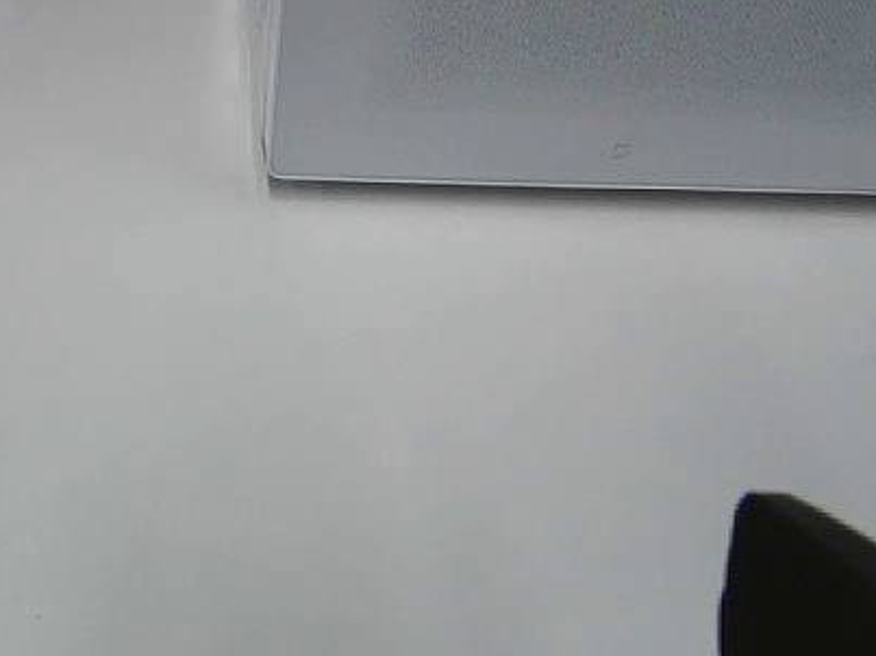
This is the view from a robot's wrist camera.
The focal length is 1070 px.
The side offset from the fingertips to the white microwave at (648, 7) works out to 15.6 centimeters right.
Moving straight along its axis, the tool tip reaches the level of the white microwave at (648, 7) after 37.7 centimeters.
